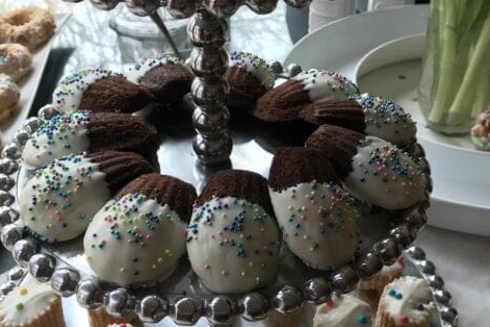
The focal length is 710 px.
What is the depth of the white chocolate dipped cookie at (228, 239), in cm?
53.9
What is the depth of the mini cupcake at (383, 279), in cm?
80.0
